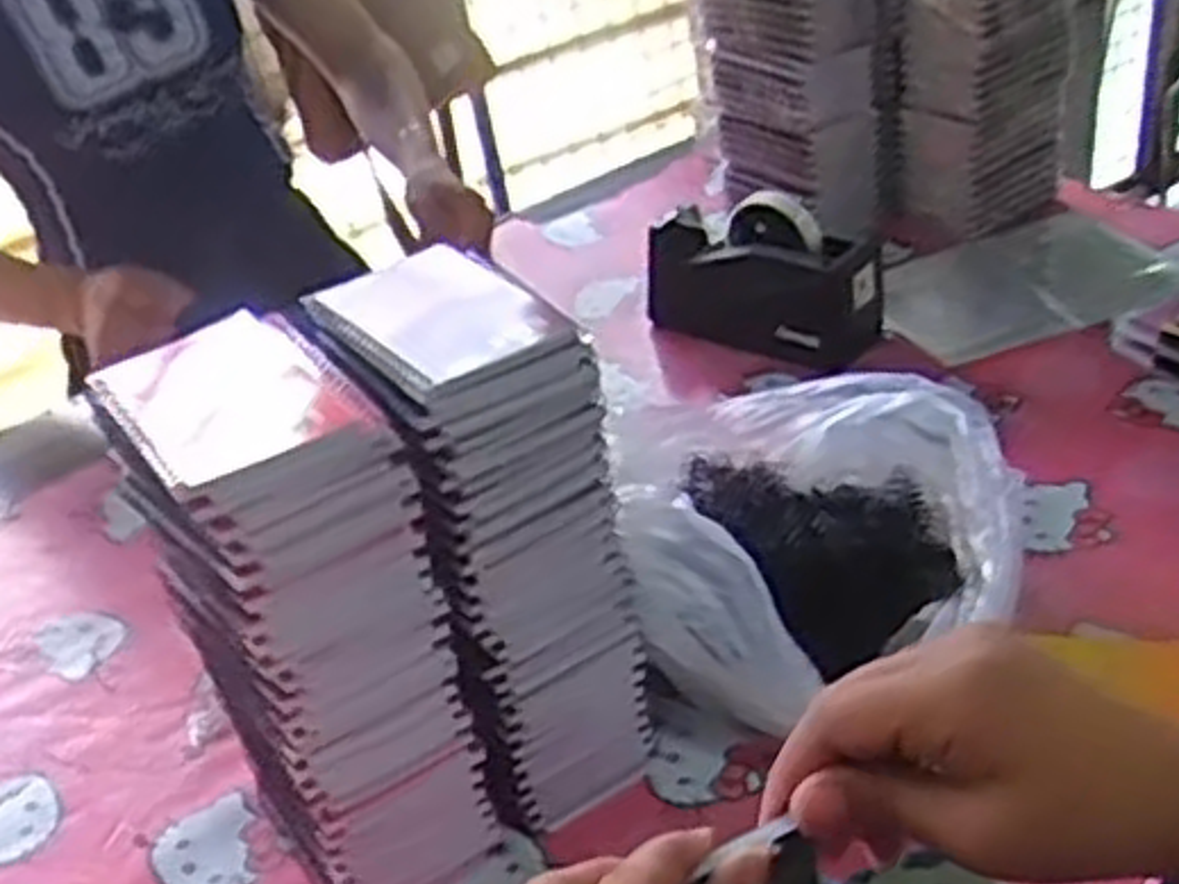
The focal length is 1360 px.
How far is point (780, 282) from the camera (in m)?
1.11
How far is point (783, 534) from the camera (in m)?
0.80
